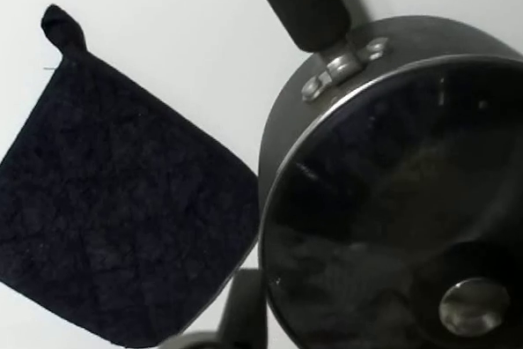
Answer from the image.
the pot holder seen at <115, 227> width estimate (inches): 6.4
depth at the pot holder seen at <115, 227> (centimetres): 41.8
